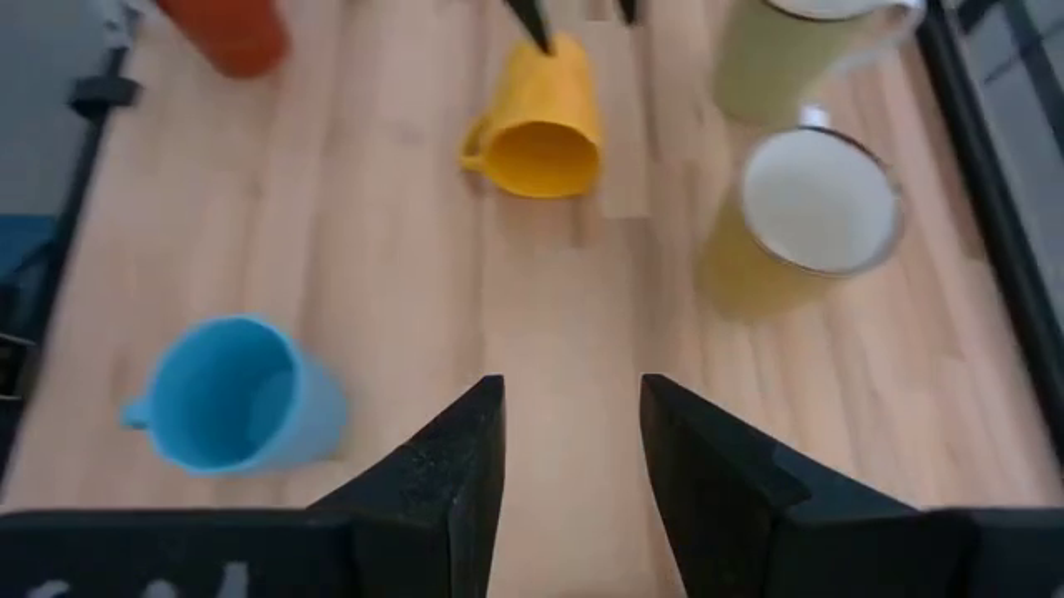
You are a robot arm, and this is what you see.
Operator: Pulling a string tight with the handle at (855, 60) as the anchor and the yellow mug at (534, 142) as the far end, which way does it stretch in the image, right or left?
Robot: Left
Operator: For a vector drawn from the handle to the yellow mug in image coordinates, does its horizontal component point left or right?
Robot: Left
